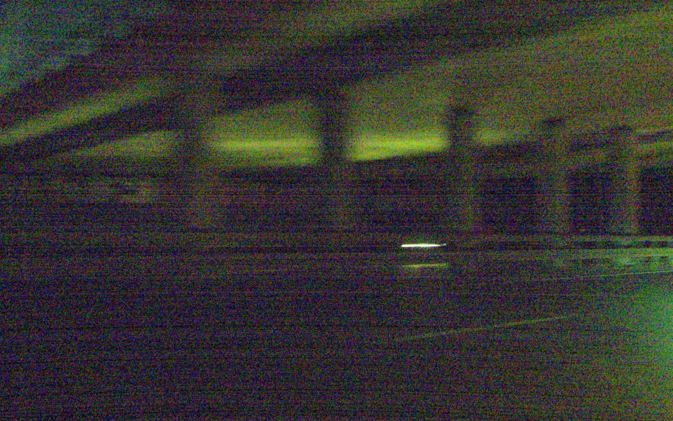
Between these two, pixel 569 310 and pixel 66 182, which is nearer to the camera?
pixel 569 310

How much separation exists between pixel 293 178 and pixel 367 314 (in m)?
30.9

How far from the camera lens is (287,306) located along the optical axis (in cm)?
808

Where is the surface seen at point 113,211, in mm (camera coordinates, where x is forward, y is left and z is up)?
(29975, 14576, -49)

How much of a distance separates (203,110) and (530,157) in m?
22.2

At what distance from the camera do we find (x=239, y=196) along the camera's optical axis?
123ft

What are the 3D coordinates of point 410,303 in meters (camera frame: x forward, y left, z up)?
(8.91, -1.35, -1.66)

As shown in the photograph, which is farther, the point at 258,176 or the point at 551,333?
the point at 258,176

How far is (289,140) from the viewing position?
20.9 metres

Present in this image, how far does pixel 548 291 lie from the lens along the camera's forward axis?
11159mm

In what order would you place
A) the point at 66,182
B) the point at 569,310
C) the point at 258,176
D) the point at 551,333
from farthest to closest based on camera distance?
1. the point at 258,176
2. the point at 66,182
3. the point at 569,310
4. the point at 551,333

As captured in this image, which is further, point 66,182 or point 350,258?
point 66,182

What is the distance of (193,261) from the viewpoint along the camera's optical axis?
8768mm

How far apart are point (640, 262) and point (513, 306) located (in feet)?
52.8

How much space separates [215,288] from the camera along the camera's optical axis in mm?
9702

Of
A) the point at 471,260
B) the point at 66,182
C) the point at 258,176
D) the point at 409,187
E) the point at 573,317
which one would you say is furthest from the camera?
the point at 409,187

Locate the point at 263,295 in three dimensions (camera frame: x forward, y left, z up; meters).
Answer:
(9.10, 1.43, -1.59)

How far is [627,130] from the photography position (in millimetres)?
20893

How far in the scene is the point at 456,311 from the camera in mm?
8177

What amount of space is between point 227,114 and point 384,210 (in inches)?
1270

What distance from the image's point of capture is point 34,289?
742 cm

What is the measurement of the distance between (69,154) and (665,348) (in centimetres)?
2427

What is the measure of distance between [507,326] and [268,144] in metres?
16.7
